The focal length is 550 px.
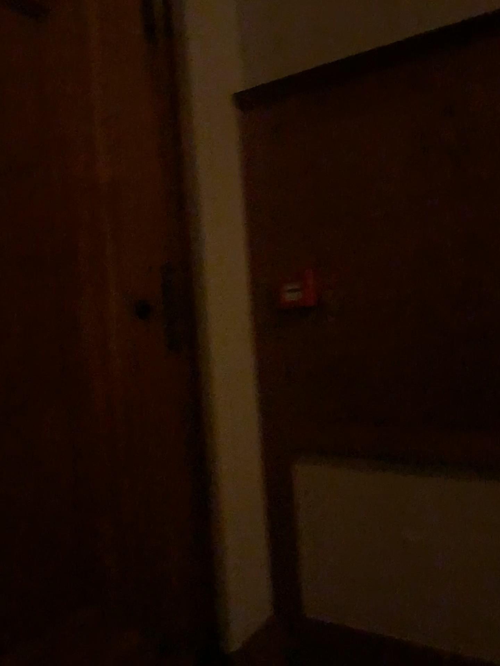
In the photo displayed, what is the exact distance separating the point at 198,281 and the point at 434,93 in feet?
3.25

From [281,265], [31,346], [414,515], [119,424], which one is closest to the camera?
[31,346]

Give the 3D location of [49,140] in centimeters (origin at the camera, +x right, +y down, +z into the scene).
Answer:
(-55, -52, 154)

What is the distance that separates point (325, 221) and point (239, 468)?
0.99m

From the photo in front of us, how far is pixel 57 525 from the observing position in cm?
151

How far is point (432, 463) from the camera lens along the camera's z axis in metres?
1.85

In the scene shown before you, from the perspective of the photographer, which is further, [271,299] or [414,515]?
[271,299]

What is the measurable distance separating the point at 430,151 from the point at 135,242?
1.00m

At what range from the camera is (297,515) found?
2135 mm

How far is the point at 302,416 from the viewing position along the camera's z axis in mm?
2074

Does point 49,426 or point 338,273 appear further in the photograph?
point 338,273

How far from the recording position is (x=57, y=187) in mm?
1557

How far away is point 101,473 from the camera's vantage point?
165cm

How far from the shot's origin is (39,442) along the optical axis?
148 centimetres

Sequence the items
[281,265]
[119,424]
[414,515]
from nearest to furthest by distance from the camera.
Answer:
[119,424], [414,515], [281,265]

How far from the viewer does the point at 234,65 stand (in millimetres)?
2168

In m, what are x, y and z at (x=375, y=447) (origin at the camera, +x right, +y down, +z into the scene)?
(0.44, 0.43, 1.94)

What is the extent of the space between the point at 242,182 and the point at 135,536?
1.33m

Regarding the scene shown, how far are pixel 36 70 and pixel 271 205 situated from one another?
91 centimetres

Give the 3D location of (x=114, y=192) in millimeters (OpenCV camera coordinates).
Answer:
(-423, -420, 1743)

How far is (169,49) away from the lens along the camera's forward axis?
1.96 meters

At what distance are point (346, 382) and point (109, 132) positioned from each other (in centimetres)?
115
